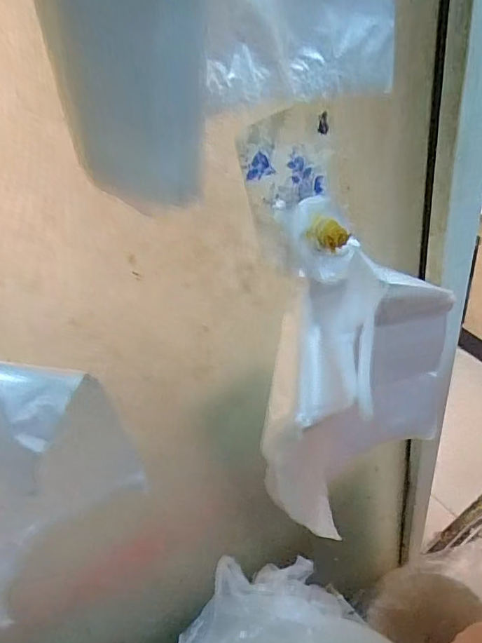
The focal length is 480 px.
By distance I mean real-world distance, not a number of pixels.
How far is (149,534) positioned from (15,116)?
35.5 centimetres

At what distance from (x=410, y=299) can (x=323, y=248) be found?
0.333ft

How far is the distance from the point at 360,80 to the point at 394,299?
0.15 metres

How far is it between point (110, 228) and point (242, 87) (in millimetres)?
106

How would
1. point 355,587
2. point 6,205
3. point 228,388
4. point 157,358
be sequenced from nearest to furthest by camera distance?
point 6,205 → point 157,358 → point 228,388 → point 355,587

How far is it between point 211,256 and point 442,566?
977mm

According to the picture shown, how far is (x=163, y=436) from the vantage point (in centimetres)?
40.4

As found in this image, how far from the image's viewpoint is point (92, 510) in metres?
0.40

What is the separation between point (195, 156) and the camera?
0.32 metres

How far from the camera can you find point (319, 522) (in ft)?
1.62

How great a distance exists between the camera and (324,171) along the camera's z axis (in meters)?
0.38

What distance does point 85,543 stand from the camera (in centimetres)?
41.9

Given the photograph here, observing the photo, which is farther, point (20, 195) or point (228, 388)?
point (228, 388)

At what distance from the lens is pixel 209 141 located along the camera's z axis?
1.050 feet

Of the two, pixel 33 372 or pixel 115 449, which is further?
pixel 115 449

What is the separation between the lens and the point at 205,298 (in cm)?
37.3

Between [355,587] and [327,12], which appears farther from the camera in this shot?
[355,587]

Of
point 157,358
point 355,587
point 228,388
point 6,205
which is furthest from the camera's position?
point 355,587

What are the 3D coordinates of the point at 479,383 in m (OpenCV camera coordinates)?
(0.905, 0.233, 1.693)

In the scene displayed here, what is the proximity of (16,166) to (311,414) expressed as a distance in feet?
0.69

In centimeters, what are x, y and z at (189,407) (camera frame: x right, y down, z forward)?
(-3.8, 7.5, 40.9)

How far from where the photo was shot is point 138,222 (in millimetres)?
320

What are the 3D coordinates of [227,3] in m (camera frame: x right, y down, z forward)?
(0.002, -0.146, 0.300)
